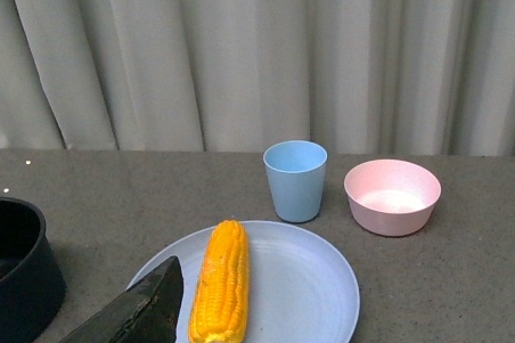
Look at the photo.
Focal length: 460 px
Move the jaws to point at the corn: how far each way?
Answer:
I'd say 10 cm left and 23 cm down.
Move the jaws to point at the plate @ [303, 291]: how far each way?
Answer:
I'd say 3 cm left and 27 cm down.
